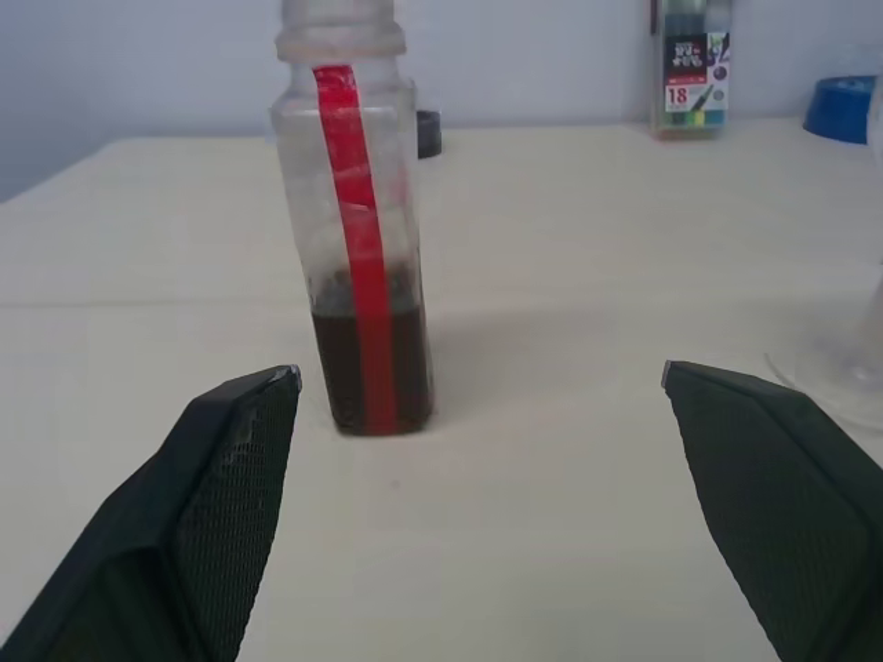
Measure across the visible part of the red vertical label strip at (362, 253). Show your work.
Actual size ≈ 14.1 cm
Edges: (334, 66), (389, 433)
Size in pixels = √((389 - 334)² + (433 - 66)²) = 371 px
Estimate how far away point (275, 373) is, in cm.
9.3
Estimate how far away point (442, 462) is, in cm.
22.0
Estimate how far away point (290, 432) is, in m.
0.096
